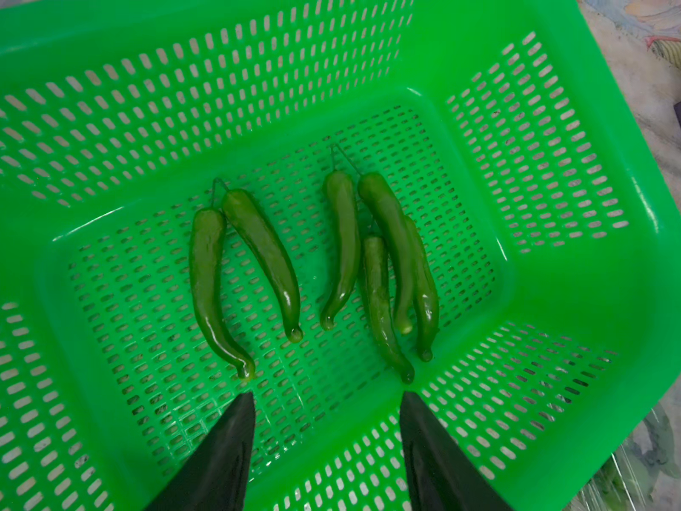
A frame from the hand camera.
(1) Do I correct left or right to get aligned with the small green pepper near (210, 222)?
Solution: left
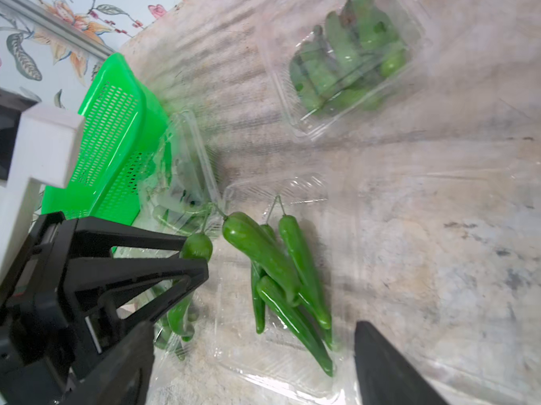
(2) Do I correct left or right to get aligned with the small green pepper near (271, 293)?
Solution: right
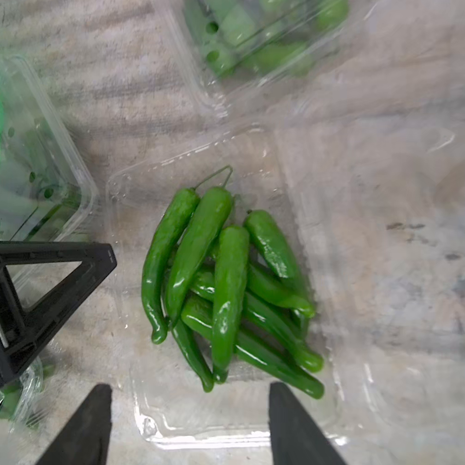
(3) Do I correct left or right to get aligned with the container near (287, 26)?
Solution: right
